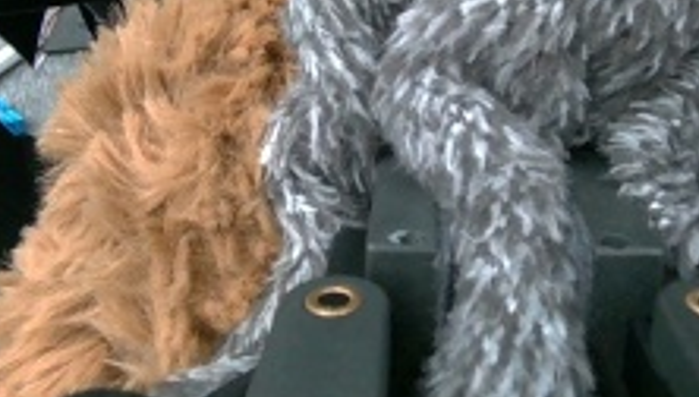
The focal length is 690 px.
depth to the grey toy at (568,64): 3.3 inches
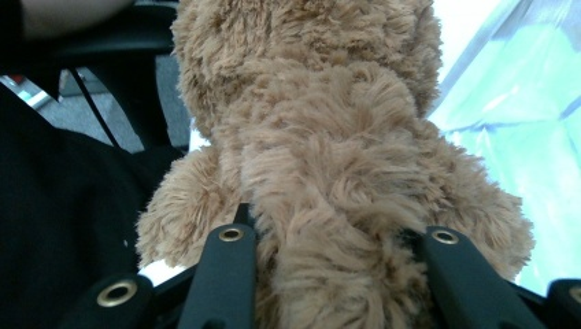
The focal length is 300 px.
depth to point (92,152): 14.9 inches
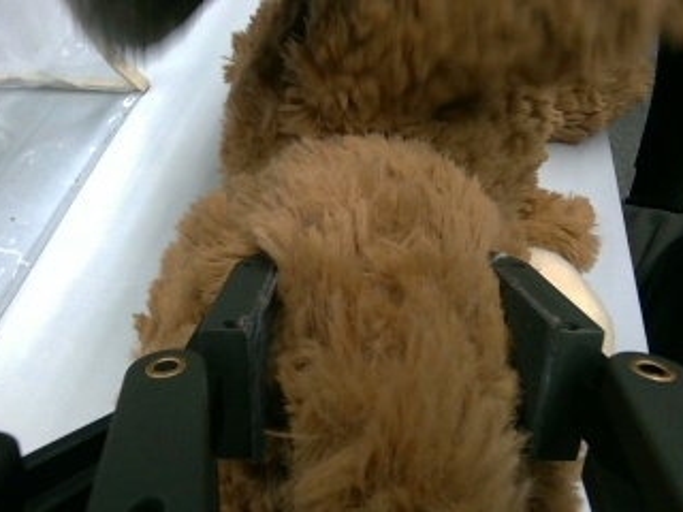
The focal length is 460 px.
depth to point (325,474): 2.8 inches
